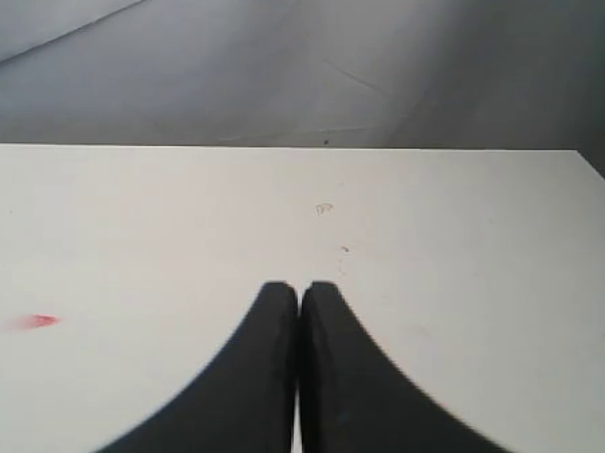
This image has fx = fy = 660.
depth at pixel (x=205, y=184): 62.9 cm
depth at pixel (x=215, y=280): 49.4 cm
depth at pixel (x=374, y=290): 49.0 cm
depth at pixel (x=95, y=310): 46.0 cm
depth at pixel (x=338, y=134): 102.2 cm
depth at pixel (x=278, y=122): 100.7 cm
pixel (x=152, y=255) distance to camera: 52.1 cm
